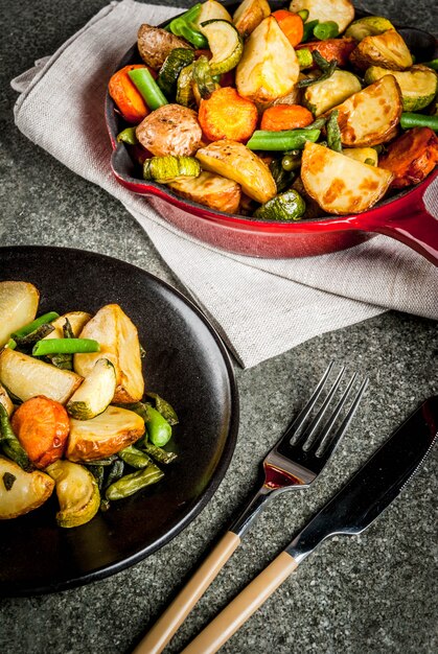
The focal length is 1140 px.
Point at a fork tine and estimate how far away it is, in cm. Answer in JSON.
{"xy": [343, 423], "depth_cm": 64.9}
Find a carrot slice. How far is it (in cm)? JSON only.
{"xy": [227, 116], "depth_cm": 68.0}
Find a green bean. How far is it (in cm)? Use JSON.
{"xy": [282, 139], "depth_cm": 67.4}
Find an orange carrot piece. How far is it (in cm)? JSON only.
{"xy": [42, 429], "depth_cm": 56.8}
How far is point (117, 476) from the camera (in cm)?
59.5
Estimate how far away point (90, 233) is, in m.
0.764
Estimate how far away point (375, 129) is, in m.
0.673
